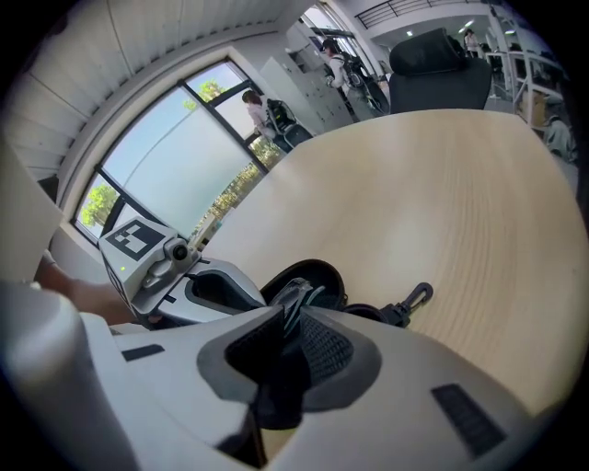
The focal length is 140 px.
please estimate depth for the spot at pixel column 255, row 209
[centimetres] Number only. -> 50
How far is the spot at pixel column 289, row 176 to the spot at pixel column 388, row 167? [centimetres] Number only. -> 36
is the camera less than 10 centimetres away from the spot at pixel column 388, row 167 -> no
